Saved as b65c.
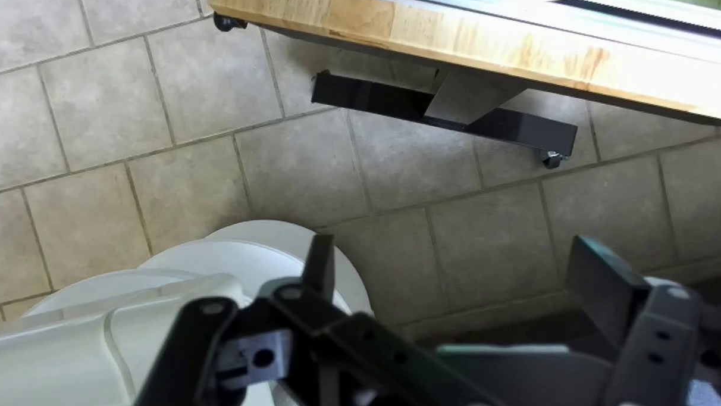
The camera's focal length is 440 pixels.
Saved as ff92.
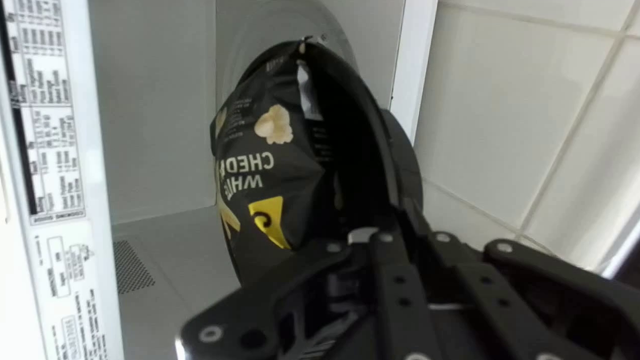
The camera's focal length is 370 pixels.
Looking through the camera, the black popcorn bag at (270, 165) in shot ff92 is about 17 centimeters away.
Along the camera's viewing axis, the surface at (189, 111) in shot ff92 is 58 centimeters out.
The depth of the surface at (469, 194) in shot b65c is 107 centimeters.
